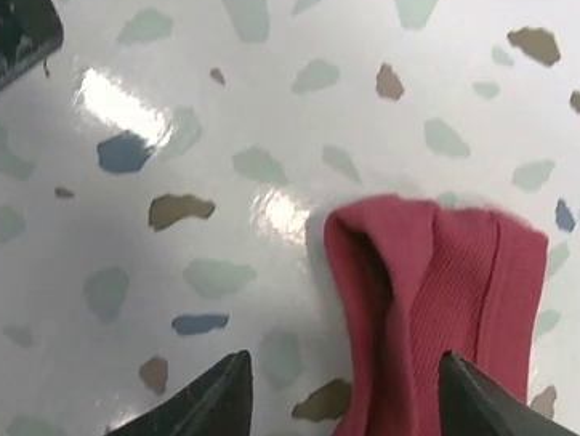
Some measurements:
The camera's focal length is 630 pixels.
Q: Euclidean distance, fingertips → the red cloth @ (435, 279) (cm)?
A: 5.3 cm
